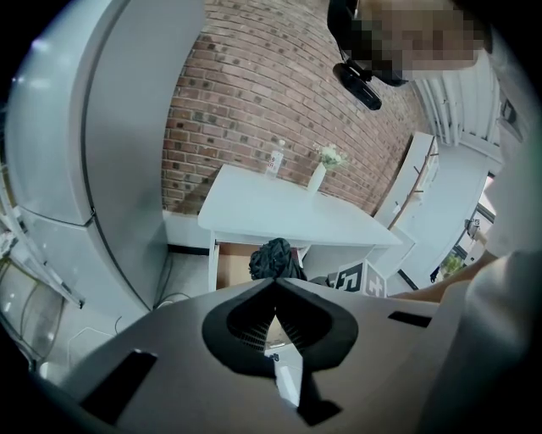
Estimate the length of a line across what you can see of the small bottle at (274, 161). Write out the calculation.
Physical size ~ 21.7 cm
Endpoints: (269, 177), (282, 139)
Size in pixels = sqrt((282 - 269)**2 + (177 - 139)**2) = 40 px
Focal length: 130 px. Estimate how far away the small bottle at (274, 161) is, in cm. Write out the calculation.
Depth = focal length * physical size / size in pixels = 130 * 21.7 / 40 = 70.5 cm
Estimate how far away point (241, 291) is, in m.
0.08
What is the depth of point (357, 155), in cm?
91.1
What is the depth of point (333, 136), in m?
0.77
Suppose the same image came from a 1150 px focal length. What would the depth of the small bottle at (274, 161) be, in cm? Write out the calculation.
Depth = focal length * physical size / size in pixels = 1150 * 21.7 / 40 = 623.9 cm
